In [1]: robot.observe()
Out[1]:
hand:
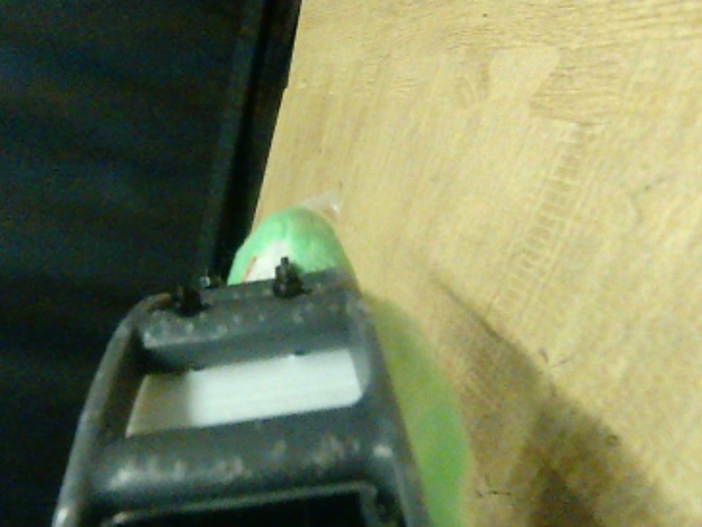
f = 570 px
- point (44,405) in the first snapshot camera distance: 49 cm.
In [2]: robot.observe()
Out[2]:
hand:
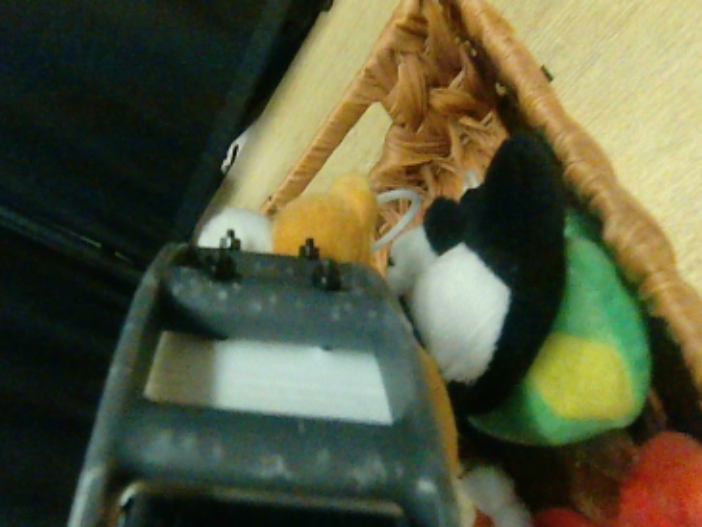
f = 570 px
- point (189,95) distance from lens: 50 cm.
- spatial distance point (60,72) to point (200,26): 12 cm.
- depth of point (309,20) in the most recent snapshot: 51 cm.
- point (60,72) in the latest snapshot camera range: 46 cm.
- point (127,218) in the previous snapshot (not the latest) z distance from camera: 50 cm.
